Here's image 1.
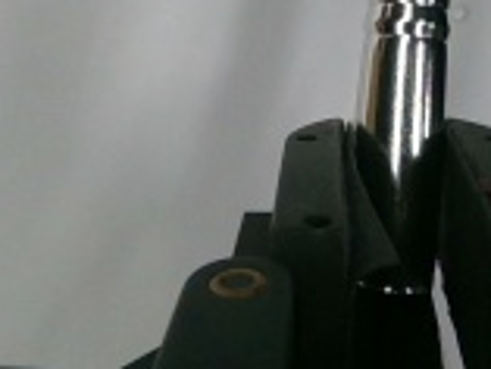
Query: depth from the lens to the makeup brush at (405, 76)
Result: Approximately 83 mm
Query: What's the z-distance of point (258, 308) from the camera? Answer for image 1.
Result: Approximately 65 mm
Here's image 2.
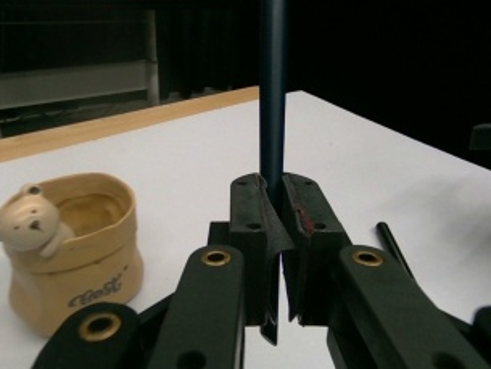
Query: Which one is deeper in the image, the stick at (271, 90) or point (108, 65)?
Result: Point (108, 65)
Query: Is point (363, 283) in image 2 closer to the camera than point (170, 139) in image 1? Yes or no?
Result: Yes
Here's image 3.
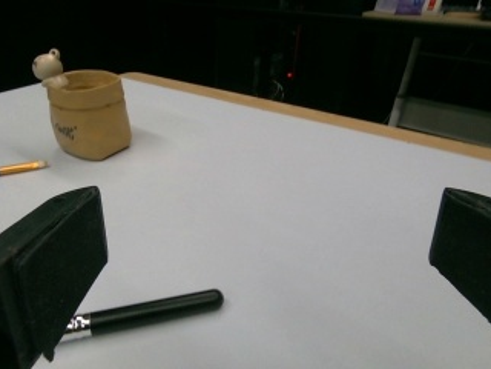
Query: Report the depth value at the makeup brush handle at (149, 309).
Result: Approximately 182 mm
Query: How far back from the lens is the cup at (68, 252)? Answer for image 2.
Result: Approximately 186 mm
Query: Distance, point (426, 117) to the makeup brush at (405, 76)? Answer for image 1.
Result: Approximately 6 mm
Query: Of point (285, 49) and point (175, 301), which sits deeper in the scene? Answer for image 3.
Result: Point (285, 49)
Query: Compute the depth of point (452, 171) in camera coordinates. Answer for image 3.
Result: Approximately 345 mm
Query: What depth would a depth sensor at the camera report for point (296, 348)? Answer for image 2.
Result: Approximately 232 mm
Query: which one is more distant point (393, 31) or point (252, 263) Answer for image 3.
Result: Point (393, 31)
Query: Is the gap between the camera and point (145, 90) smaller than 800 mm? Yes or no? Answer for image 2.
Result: No
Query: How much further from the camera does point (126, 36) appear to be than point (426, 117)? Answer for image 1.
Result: Approximately 67 mm
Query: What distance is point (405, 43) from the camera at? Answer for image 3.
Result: Approximately 1509 mm
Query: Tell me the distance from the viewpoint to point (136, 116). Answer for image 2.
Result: Approximately 538 mm
